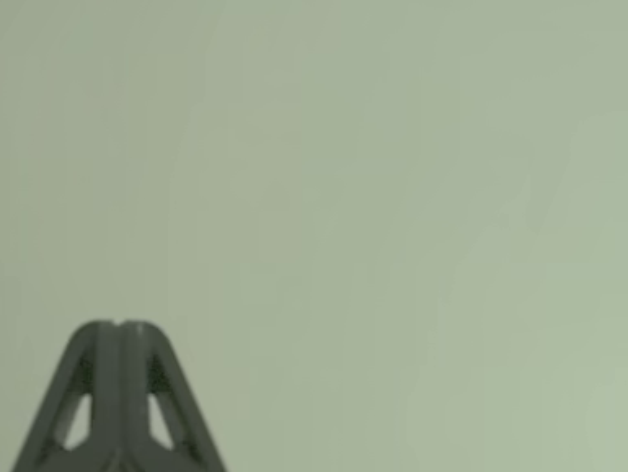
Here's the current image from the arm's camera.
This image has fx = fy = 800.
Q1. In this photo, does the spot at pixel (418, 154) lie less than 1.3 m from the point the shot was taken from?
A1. yes

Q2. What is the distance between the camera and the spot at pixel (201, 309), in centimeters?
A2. Somewhere near 67.6 cm.

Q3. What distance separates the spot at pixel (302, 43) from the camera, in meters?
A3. Looks like 0.609 m.

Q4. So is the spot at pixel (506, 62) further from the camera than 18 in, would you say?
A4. yes

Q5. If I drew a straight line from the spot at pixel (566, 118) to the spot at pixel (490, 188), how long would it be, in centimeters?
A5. Just about 6.8 cm.

